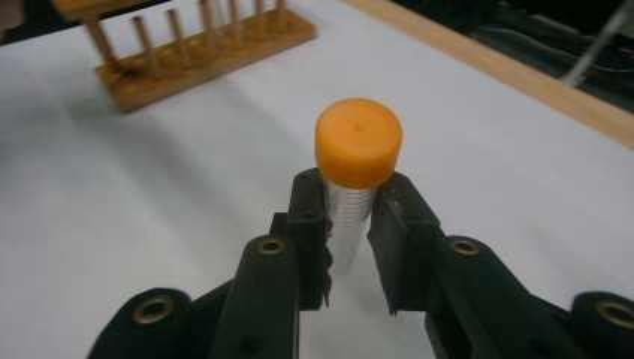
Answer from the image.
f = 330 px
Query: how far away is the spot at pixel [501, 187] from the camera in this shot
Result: 27.2 cm.
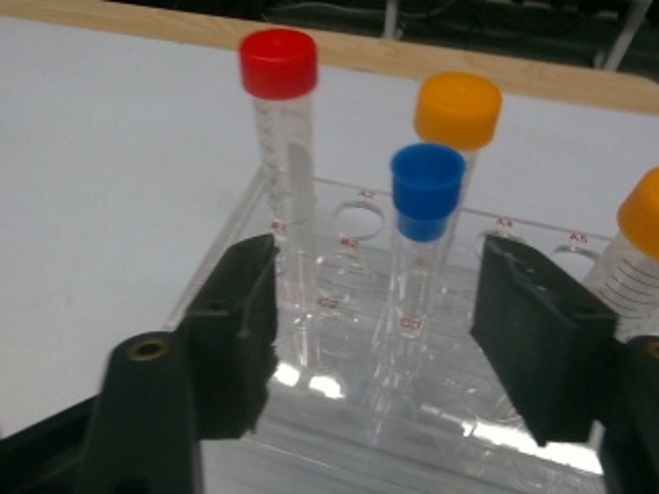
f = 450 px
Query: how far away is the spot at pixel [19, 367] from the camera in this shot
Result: 19.2 cm.
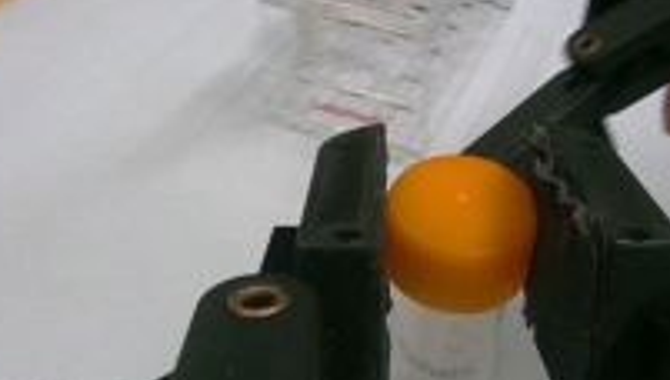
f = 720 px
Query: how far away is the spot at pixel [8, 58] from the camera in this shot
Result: 40.5 cm.
